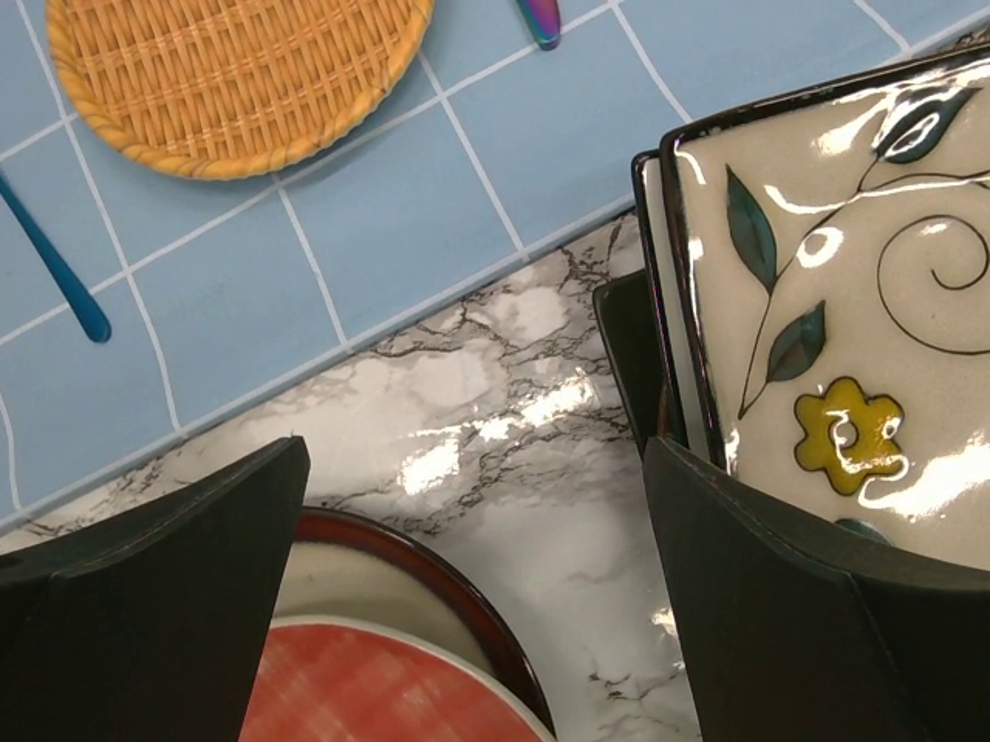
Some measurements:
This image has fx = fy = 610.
Input: What left-right shift would put the TCP in line with the red-rimmed round plate at (337,680)? No need to be exact. Reply in plain English.
Output: It's 52 millimeters to the left.
Input: The square flowered plate at (815,217): still ahead of the fingertips after they advance 100 millimeters in the direction they face? (Y/N)
Output: N.
Input: Euclidean distance, fingertips → the spoon at (95,323)? No need to be exact. Reply in plain English.
Output: 222 millimeters in a straight line.
Input: Which way should the end effector shift to line up with the square flowered plate at (815,217), left or right? Reply in plain English.
Output: I'd say right.
